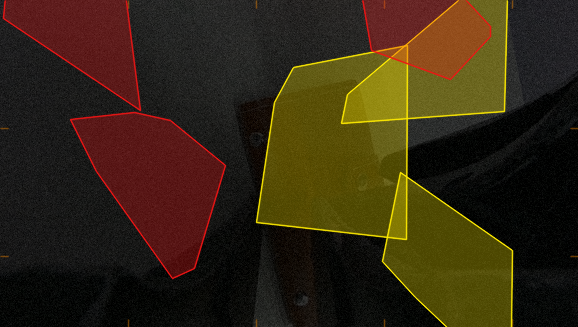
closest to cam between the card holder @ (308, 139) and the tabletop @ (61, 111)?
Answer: Pretty sure it's the tabletop.
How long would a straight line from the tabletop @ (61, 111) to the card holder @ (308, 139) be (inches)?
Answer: Around 3.8 in.
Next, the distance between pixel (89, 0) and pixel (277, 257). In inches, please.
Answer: About 4.7 in.
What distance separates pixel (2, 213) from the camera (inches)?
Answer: Its depth is about 3.7 in.
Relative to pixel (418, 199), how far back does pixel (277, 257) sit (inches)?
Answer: Looks like 1.4 in.
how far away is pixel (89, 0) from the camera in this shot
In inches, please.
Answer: It's 4.4 in away.
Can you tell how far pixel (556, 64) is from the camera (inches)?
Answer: That's 20.1 in.
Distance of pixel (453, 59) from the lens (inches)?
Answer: Looks like 12.6 in.
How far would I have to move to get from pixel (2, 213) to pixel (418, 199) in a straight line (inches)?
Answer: 4.9 in
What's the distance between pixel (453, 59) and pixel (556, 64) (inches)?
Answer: About 12.3 in.
